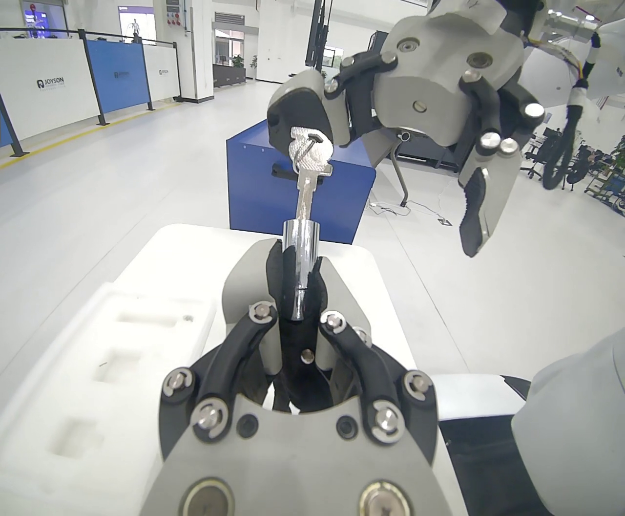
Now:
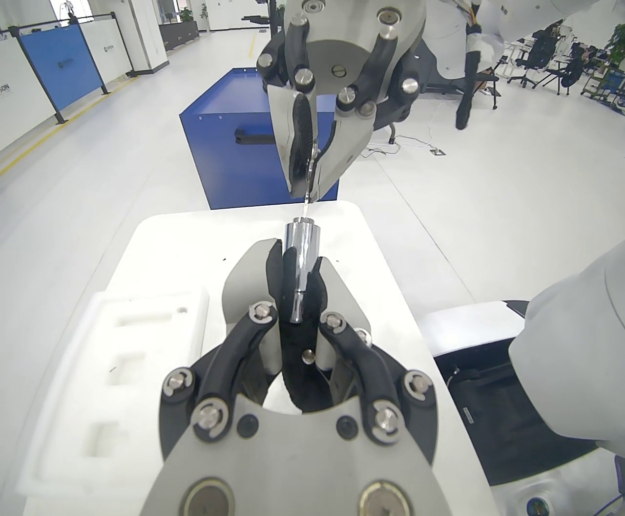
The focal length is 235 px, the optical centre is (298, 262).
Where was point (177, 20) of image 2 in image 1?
[229, 64]
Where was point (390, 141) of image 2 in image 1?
[402, 204]
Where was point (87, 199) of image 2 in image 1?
[108, 197]
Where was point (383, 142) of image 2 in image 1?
[395, 204]
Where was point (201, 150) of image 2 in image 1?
[237, 174]
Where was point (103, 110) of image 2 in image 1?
[144, 123]
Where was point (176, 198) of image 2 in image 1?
[192, 214]
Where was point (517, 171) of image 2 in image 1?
[519, 253]
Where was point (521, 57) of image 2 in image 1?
[531, 151]
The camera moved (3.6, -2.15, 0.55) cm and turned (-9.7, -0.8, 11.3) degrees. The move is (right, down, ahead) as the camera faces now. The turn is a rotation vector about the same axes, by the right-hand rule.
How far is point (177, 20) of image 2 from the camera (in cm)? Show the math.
Same point in image 1: (229, 64)
Lens distortion: too large to triangulate
Depth ~ 524.7 cm
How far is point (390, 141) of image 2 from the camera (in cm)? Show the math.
Same point in image 1: (402, 204)
Lens distortion: small
Without the rotation = (402, 204) rotated by (9.7, 0.8, -11.3) degrees = (395, 138)
Shift in x = 395 - 390 = 5 px, too small to triangulate
Depth ~ 234.6 cm
